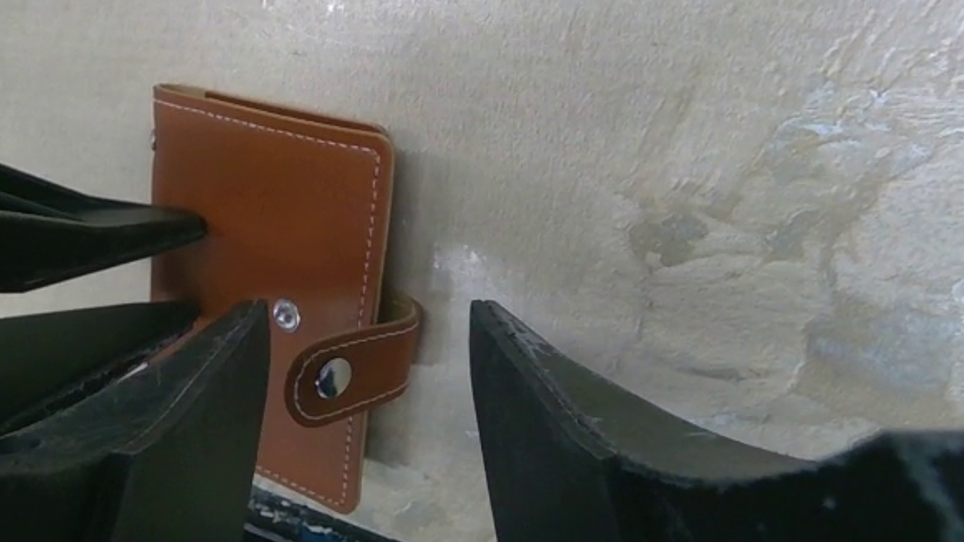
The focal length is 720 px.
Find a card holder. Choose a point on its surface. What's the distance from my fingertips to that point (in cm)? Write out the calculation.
Where the fingertips would meet: pixel (365, 323), depth ≈ 14.8 cm
Card holder: pixel (281, 169), depth ≈ 18.4 cm
Forward = object depth − fingertip depth = 18.4 − 14.8 = 3.6 cm
Right of the fingertips ≈ -2.2 cm
Down from the fingertips ≈ -3.3 cm
Straight-line distance = √(forward² + right² + down²) = √(3.6² + (-2.2)² + (-3.3)²) = 5.4 cm
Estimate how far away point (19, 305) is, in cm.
27.2
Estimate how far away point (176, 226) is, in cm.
18.8
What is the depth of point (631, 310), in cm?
16.3
